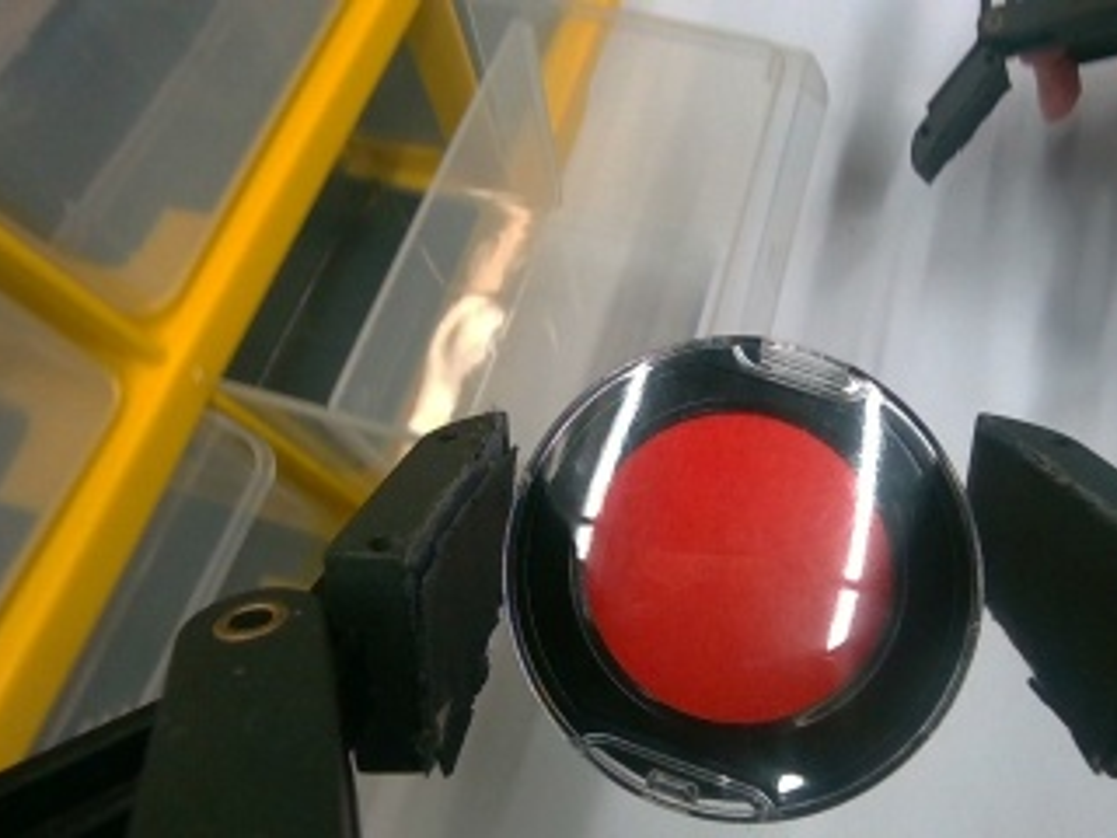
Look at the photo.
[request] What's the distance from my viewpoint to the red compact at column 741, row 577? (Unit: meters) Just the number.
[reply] 0.084
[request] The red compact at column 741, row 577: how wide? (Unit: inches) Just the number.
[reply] 2.1
